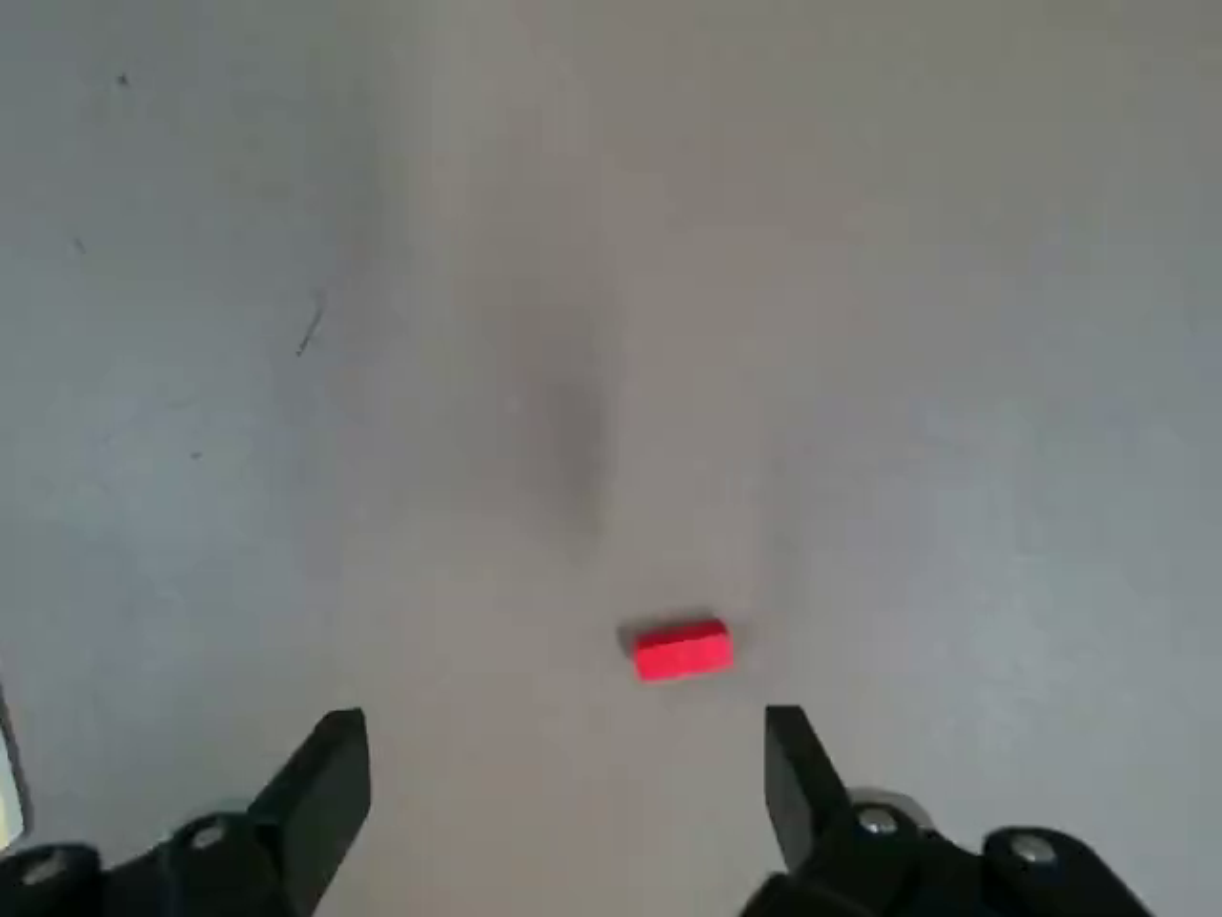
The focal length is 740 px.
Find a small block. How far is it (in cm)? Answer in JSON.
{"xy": [686, 650], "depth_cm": 24.2}
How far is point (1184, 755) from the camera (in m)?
0.239
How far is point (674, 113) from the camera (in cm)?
22.4
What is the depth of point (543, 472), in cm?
24.4
